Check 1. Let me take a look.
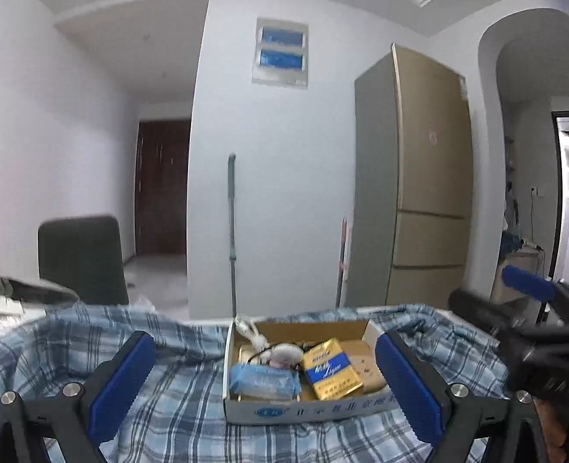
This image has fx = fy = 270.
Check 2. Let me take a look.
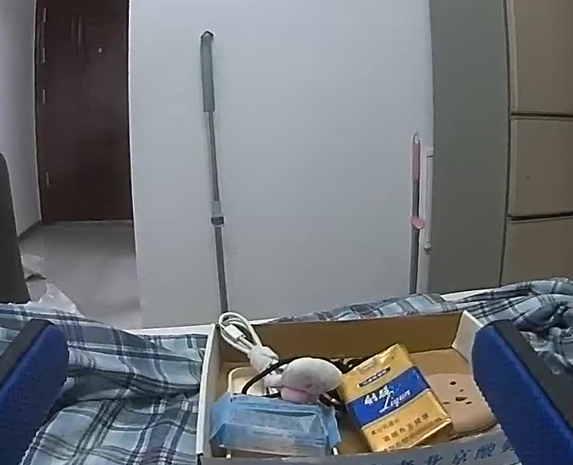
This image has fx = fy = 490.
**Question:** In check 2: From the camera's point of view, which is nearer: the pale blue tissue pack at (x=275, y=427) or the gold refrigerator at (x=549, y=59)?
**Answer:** The pale blue tissue pack, it seems.

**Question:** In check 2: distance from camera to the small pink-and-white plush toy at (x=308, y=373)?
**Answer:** I'd say 31.7 cm.

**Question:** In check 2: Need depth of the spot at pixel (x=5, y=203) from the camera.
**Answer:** The spot at pixel (x=5, y=203) sits about 95.3 cm away.

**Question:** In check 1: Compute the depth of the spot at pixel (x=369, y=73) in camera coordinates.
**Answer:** Around 125.2 cm.

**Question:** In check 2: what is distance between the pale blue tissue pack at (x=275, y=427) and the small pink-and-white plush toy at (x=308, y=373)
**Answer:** It's about 4.2 cm.

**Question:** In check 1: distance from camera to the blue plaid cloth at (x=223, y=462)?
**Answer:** Estimated at 17.3 cm.

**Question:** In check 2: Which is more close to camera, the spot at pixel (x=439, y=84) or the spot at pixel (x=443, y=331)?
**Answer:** the spot at pixel (x=443, y=331)

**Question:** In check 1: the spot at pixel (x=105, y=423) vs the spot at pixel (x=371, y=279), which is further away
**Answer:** The spot at pixel (x=371, y=279) is farther.

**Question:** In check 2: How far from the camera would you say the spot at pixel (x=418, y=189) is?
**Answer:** Close to 124.1 cm.

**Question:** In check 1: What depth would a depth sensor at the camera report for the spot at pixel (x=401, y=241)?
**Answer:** Close to 110.3 cm.

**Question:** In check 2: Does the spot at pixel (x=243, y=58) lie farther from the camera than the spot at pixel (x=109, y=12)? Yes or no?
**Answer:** No

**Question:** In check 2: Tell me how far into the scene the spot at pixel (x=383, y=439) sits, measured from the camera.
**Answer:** That's 29.4 cm.

